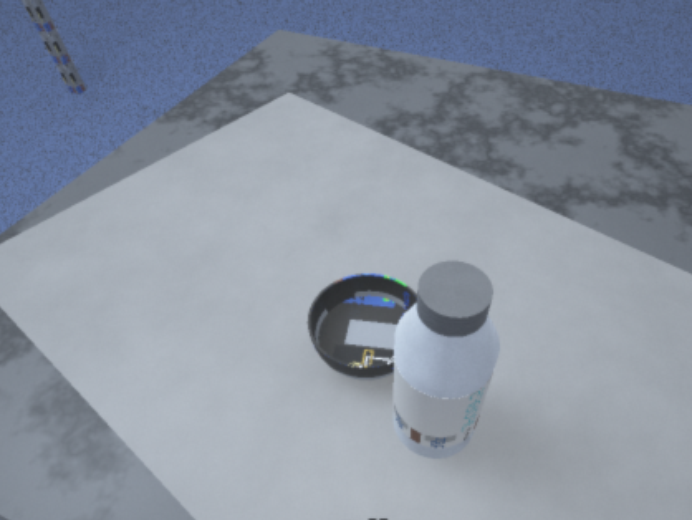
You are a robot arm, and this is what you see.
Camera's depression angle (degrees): 46°
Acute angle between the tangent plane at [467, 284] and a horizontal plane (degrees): 0°
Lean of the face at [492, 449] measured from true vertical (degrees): 90°
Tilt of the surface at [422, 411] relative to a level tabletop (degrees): 90°
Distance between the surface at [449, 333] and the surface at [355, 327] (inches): 5.3 inches
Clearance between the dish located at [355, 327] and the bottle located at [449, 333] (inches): 0.3 inches
